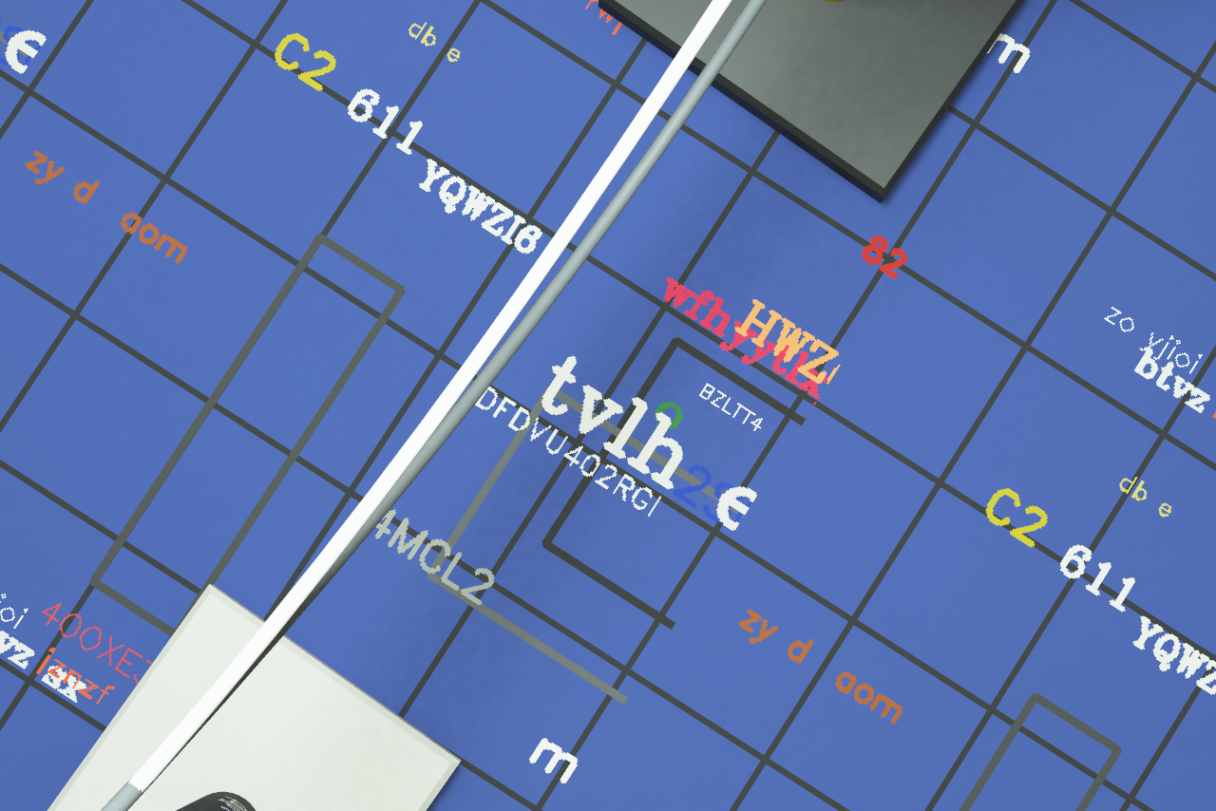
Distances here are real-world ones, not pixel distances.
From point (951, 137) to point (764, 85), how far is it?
0.063 metres

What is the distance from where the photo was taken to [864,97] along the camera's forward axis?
2.797ft

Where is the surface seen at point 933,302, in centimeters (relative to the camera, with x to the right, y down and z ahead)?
(10.1, -3.2, 86.3)

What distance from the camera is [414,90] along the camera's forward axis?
2.836 feet

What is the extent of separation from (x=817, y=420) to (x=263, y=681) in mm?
187

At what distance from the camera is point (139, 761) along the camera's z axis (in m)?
0.831

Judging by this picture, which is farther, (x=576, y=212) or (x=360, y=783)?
(x=360, y=783)

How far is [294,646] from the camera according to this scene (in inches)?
32.93

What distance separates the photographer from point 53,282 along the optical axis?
85.7cm

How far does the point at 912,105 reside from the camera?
0.853m

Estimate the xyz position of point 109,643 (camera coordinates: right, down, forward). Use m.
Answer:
(-0.152, 0.072, 0.848)

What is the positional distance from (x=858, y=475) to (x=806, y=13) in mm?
143

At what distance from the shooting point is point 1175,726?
33.64 inches

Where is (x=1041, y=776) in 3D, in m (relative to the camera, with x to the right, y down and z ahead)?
(0.133, 0.113, 0.852)

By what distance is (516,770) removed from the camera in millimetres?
848

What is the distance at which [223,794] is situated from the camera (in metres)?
0.819

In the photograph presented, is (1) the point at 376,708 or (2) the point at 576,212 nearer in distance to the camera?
(2) the point at 576,212

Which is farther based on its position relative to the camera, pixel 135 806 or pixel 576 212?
pixel 135 806

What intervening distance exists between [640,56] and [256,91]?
0.393 ft

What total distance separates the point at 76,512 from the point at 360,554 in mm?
88

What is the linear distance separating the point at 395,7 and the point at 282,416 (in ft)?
0.433
